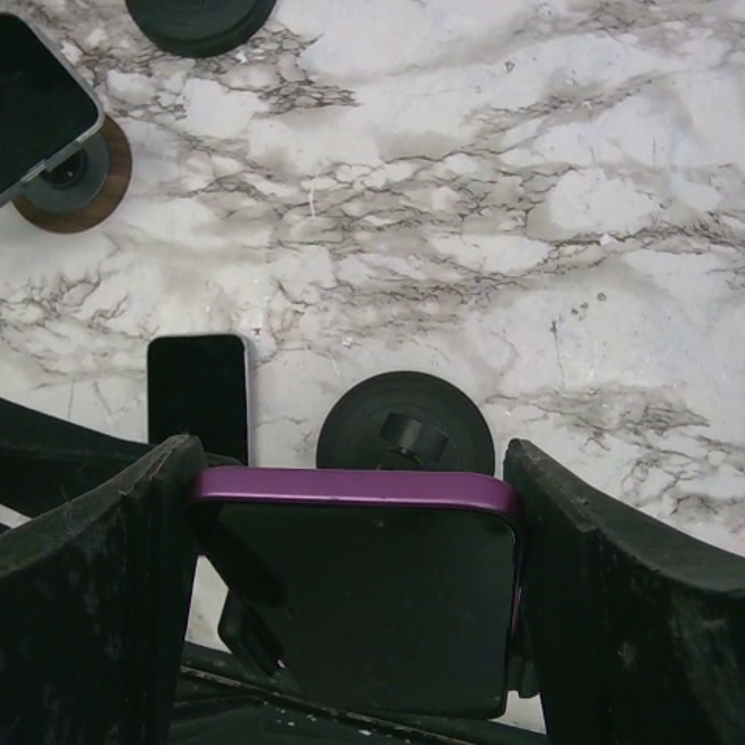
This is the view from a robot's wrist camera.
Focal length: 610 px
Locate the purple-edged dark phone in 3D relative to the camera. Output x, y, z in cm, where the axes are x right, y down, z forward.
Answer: (-0.2, 4.6, 13.8)
